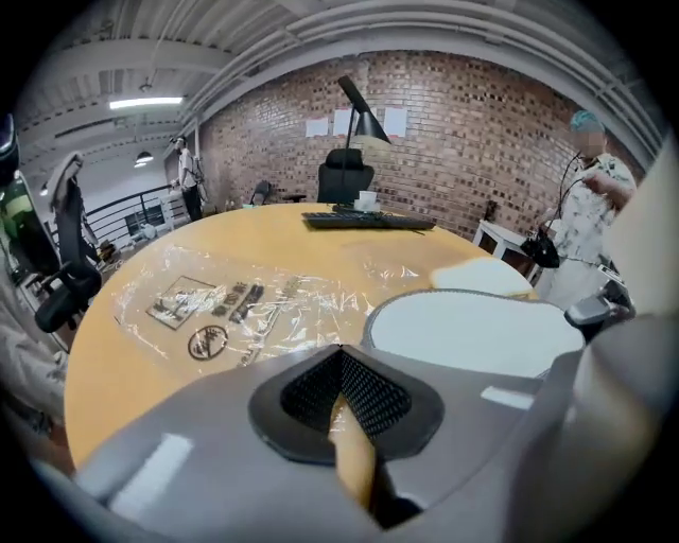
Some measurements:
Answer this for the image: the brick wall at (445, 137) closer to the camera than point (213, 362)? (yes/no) No
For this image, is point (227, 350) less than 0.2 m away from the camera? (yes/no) Yes
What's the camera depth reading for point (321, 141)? 1.565 m
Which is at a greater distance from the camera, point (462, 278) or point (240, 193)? Point (240, 193)
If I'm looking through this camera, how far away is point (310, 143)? 1.634 m
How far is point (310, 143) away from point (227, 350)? 2.216 m
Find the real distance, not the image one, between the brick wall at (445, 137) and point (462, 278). 1.690 m
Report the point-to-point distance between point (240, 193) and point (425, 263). 3.353 m
